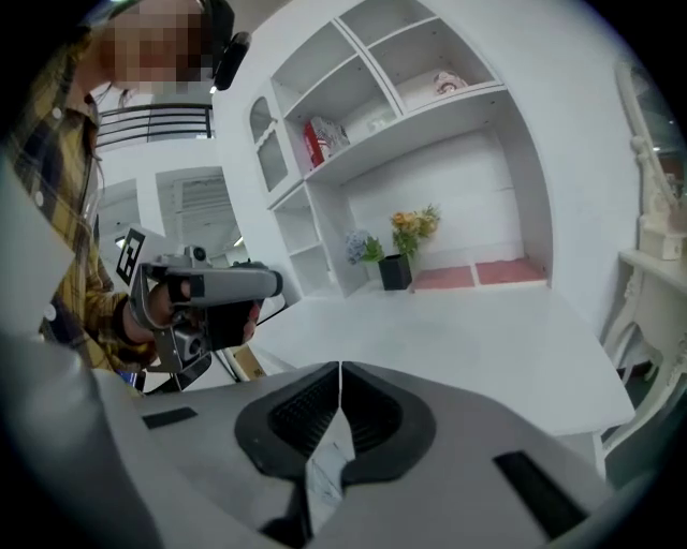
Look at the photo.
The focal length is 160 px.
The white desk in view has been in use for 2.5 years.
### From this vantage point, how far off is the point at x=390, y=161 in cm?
56.2 cm

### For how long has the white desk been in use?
2.5 years

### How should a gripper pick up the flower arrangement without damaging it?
It should grasp the container firmly but gently and keep it upright, avoiding the petals and stems.

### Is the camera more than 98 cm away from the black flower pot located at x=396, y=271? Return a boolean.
false

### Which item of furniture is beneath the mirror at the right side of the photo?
A white table with curved, ornate legs is beneath the mirror.

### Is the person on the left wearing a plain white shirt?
No, the person is wearing a plaid shirt.

